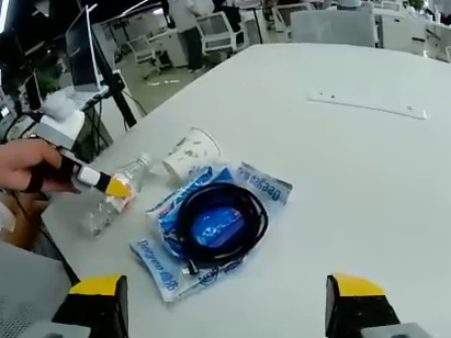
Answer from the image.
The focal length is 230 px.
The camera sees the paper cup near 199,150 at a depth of 37 cm.
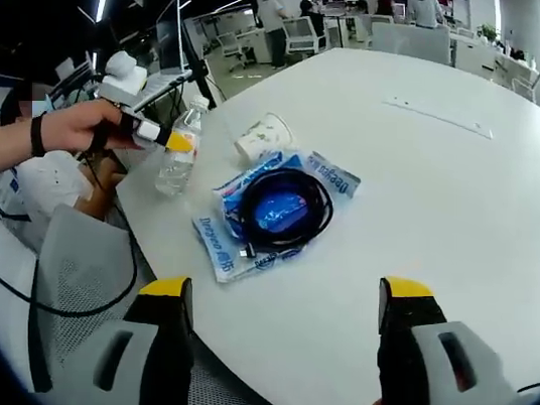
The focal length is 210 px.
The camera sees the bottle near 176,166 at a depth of 31 cm.
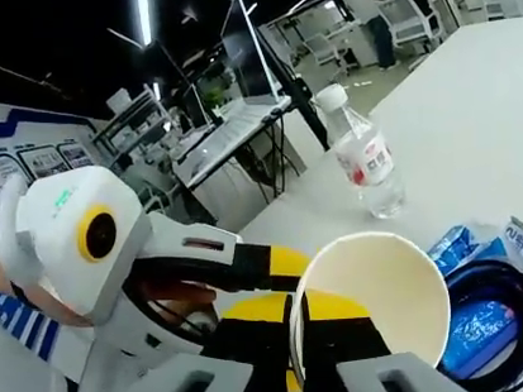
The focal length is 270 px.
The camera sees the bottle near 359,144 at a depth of 27 cm.
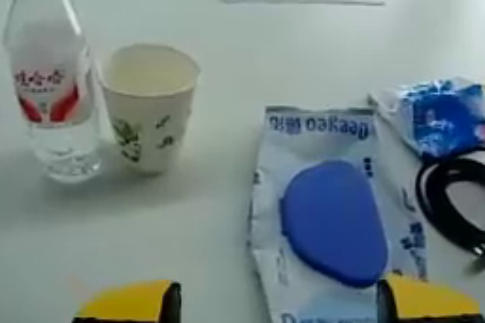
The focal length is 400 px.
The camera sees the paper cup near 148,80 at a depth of 29 cm.
